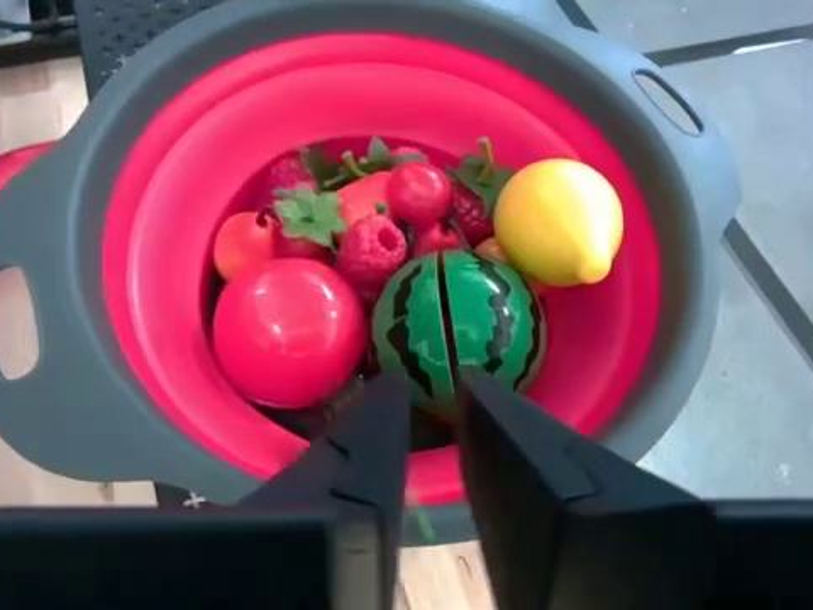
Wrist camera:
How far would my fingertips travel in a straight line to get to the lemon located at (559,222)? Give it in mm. 97
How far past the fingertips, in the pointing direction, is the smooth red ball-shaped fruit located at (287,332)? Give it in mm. 70
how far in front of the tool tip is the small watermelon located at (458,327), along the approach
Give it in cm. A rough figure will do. 6
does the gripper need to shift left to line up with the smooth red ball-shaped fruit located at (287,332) yes
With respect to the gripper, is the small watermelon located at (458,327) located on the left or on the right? right
